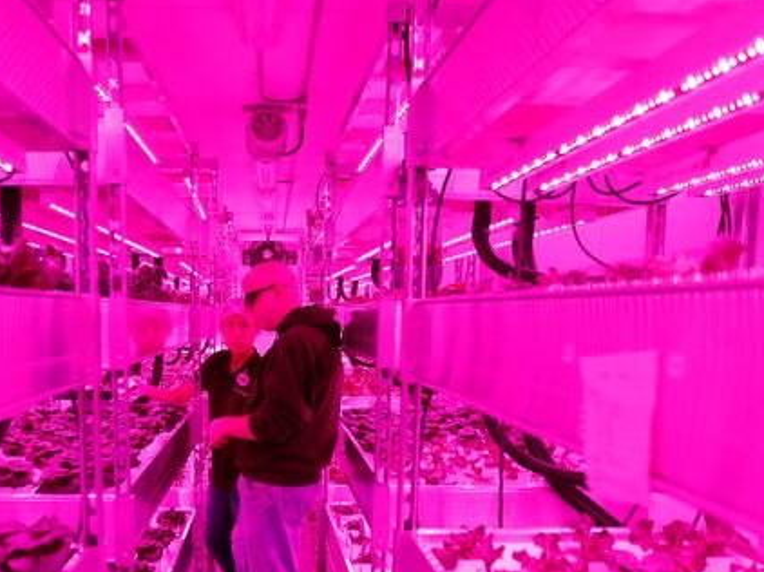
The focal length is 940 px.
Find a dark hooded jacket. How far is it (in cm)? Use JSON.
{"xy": [296, 402], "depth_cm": 368.1}
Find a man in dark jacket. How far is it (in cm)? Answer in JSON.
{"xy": [281, 484], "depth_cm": 383.6}
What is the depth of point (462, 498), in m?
3.433
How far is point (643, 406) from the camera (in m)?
1.435
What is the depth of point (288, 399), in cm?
367.8
